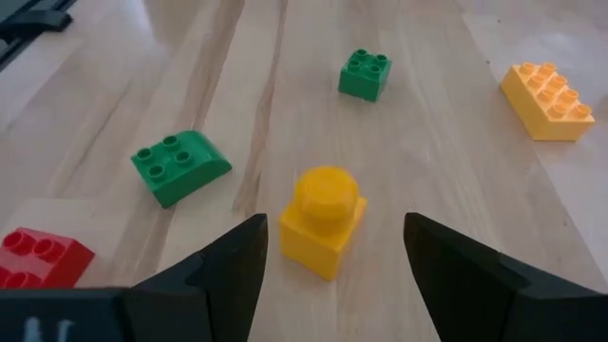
Operator: Knock the yellow single-stud block at pixel column 321, row 215 into the green block at pixel column 182, row 162: which way does the green block at pixel column 182, row 162 go on camera, right or left?
Robot: left
Operator: If two balls were rolled at equal speed straight from the camera, one to the yellow single-stud block at pixel column 321, row 215 and one to the green block at pixel column 182, row 162, which object would be hit first, the yellow single-stud block at pixel column 321, row 215 or the green block at pixel column 182, row 162?
Robot: the yellow single-stud block
Operator: Working right-to-left across the frame, which of the green block at pixel column 182, row 162 and the yellow single-stud block at pixel column 321, row 215 gets handled last, the green block at pixel column 182, row 162 or the yellow single-stud block at pixel column 321, row 215?
Robot: the green block
Operator: Under the convention that brightness falls off with distance from the lens in a depth image, which object shows up more dimly, the yellow single-stud block at pixel column 321, row 215 or the green block at pixel column 182, row 162?
Robot: the green block
